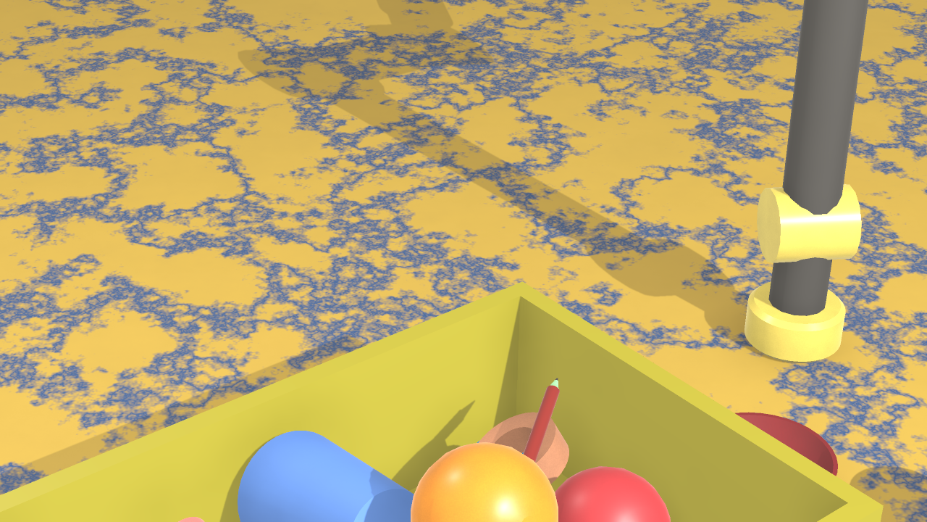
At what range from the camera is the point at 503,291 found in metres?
1.04

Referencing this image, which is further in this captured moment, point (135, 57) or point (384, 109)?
point (135, 57)

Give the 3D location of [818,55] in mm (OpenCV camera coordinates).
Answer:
(245, -142, 1086)

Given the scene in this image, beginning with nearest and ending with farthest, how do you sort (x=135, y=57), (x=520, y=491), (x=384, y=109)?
(x=520, y=491)
(x=384, y=109)
(x=135, y=57)

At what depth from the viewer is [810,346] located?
1.18 metres

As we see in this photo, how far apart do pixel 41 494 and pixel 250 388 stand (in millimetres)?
311

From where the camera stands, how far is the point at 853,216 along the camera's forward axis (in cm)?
114.2

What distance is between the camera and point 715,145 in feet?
4.98

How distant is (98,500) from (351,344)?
354mm

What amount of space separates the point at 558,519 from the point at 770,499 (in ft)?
0.41

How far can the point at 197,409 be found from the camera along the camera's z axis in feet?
3.69

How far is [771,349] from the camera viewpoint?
46.74 inches

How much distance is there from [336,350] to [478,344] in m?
0.20

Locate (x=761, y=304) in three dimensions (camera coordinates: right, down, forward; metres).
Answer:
(0.227, 0.033, 1.196)

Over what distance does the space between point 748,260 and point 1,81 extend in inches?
31.52

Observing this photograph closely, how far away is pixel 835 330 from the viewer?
1.18m

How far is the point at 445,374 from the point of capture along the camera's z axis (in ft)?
3.35

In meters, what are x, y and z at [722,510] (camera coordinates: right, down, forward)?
(0.155, 0.149, 0.940)

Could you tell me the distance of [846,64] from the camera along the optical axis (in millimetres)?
1086

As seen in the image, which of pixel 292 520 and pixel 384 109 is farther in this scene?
pixel 384 109

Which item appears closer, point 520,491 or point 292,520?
point 520,491

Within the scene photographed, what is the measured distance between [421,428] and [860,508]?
11.85 inches

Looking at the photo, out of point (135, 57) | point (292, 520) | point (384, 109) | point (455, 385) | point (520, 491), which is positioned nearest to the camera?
point (520, 491)
